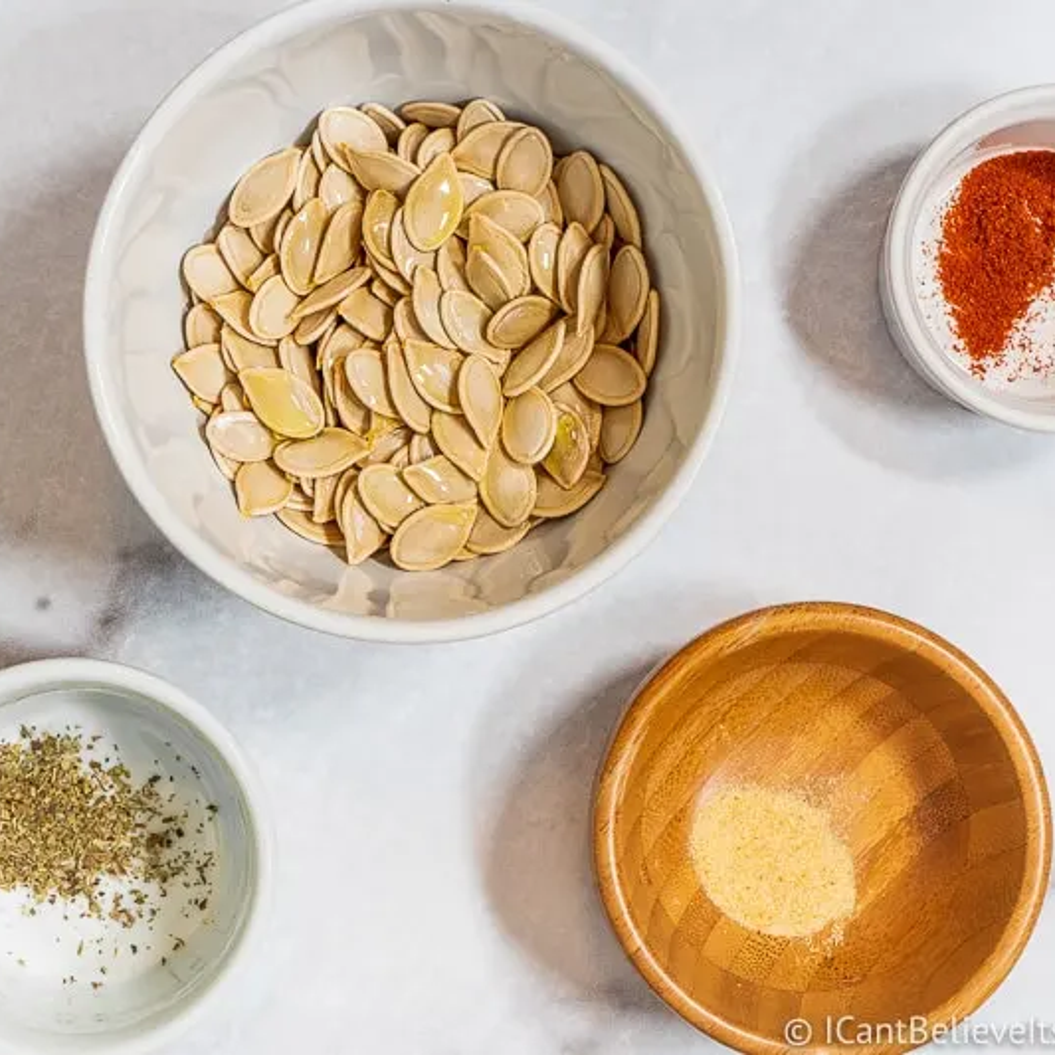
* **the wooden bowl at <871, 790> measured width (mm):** 107
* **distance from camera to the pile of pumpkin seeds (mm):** 516
